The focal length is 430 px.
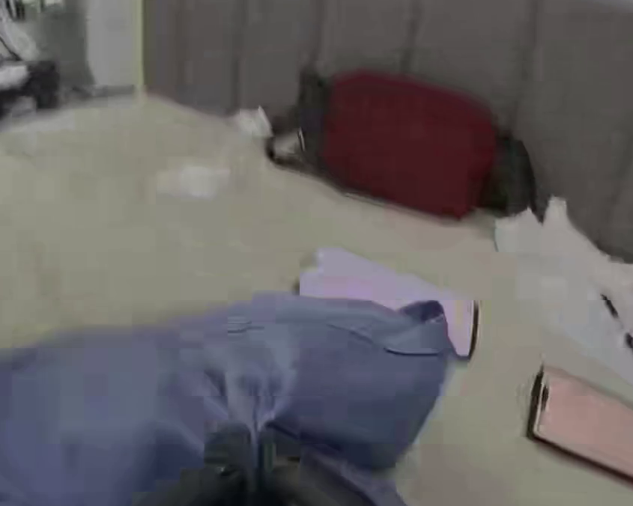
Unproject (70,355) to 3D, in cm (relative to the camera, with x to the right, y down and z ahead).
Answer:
(-14.7, 6.3, 22.5)

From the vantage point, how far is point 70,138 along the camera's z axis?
60.3 cm

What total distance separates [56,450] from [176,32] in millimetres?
827

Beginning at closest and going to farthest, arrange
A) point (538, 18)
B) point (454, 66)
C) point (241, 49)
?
point (538, 18)
point (454, 66)
point (241, 49)

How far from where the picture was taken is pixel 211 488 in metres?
0.078

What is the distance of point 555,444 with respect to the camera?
0.250 m

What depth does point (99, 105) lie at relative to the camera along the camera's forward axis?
0.787 metres

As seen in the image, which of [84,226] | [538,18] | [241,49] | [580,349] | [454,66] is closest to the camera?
[580,349]

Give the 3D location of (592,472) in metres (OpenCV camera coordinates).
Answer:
(0.199, 0.150, 0.237)

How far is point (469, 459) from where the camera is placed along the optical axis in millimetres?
242

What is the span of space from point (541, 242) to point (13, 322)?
1.785 feet

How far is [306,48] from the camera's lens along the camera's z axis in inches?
25.06

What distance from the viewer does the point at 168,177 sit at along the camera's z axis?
513 mm

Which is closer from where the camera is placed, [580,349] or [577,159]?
[580,349]

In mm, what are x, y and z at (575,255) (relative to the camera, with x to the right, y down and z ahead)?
(321, 3, 471)

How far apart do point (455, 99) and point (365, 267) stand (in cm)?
24.8

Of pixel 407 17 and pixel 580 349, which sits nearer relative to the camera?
pixel 580 349

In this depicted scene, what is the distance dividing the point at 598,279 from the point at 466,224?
0.591 ft

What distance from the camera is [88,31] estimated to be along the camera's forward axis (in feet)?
7.540

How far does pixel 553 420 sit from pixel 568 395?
36mm

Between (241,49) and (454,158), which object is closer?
(454,158)

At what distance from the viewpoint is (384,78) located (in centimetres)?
50.9

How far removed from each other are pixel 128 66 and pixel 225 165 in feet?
8.759
